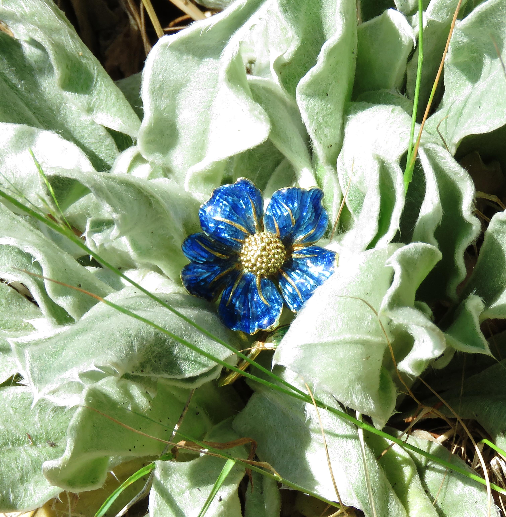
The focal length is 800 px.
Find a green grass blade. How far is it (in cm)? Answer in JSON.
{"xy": [49, 187], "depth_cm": 18.5}
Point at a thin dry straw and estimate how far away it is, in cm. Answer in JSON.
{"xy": [217, 452], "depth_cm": 19.7}
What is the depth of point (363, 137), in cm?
19.7
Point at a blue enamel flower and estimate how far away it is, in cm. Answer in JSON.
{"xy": [258, 254], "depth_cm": 19.6}
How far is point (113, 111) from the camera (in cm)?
22.3
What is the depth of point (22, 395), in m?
0.21
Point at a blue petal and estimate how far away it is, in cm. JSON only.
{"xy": [232, 213], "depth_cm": 19.9}
